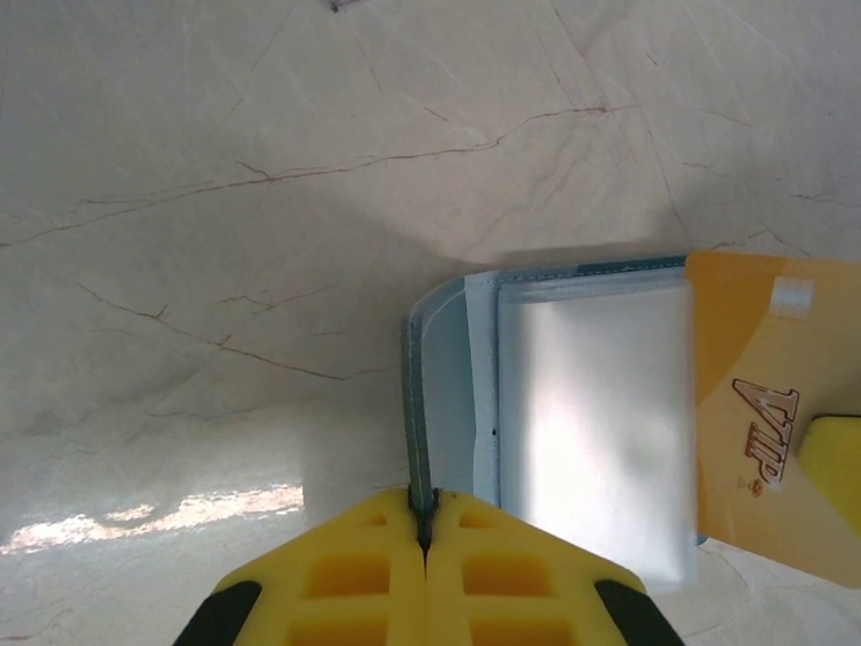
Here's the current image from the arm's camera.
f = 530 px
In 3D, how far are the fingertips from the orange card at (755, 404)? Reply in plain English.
The distance from the fingertips to the orange card at (755, 404) is 4.1 inches.
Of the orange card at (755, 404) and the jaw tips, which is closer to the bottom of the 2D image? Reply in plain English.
The jaw tips are closer to the bottom edge than the orange card at (755, 404).
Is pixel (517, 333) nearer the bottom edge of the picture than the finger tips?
No.
